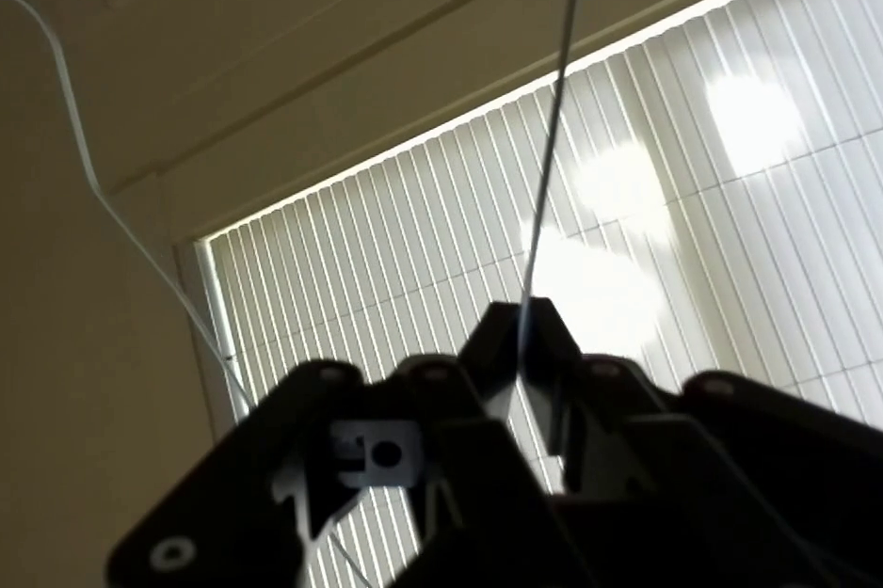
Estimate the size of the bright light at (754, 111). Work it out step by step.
Physical size ≈ 9.8 cm
Endpoints: (741, 76), (774, 165)
Size in pixels = √((774 − 741)² + (165 − 76)²) = 95 px
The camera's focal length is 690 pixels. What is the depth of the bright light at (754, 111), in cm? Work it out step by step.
Distance from the camera = focal length × physical size ÷ size in pixels = 690 × 9.8 ÷ 95 = 71.2 cm
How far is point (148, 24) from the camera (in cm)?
114.9
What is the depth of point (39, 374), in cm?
121.9
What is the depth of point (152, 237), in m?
1.10
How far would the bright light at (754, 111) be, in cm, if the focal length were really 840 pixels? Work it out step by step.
Distance from the camera = focal length × physical size ÷ size in pixels = 840 × 9.8 ÷ 95 = 86.7 cm
